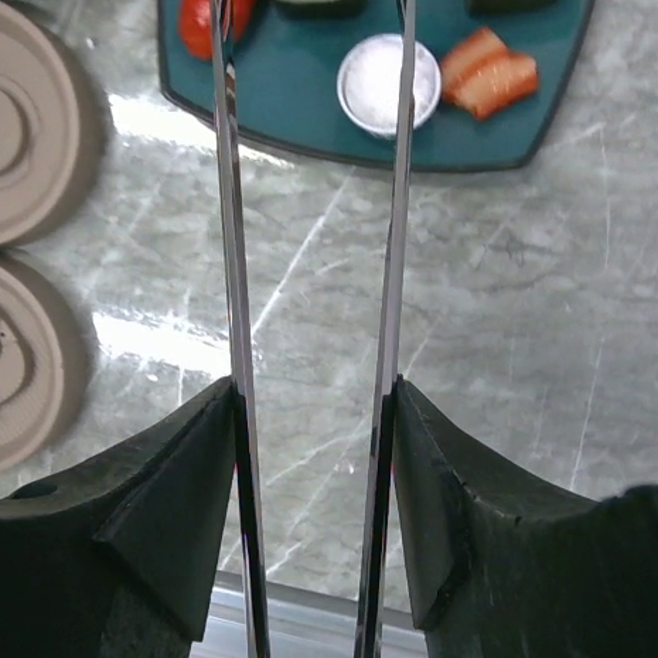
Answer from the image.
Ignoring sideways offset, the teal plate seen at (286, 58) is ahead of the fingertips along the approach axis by 0.165m.
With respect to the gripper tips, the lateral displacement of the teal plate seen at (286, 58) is 0.017m left.
